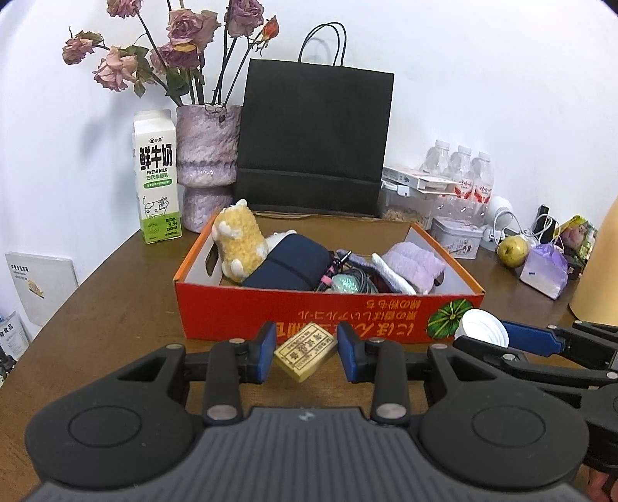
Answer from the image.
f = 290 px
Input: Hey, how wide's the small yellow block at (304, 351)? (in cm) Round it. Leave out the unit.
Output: 2
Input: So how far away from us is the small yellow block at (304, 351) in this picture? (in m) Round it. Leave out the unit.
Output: 0.13
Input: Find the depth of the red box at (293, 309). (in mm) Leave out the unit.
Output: 260
